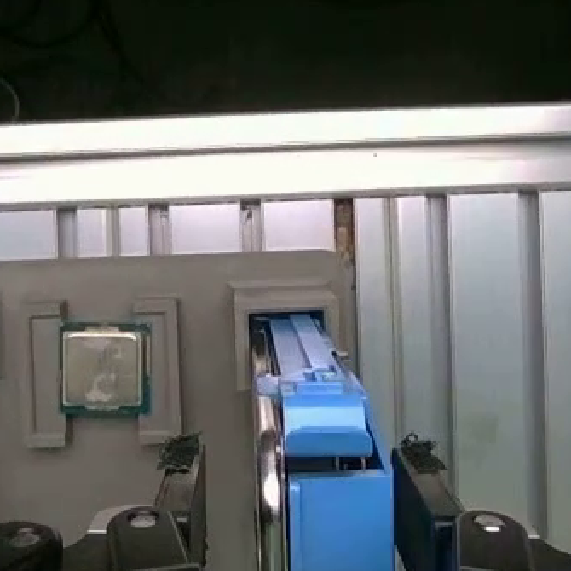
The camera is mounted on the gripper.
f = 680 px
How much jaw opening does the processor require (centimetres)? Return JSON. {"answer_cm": 3.6}
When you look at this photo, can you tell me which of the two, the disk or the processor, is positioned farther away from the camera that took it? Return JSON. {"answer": "processor"}
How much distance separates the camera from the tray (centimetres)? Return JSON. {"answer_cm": 28.4}
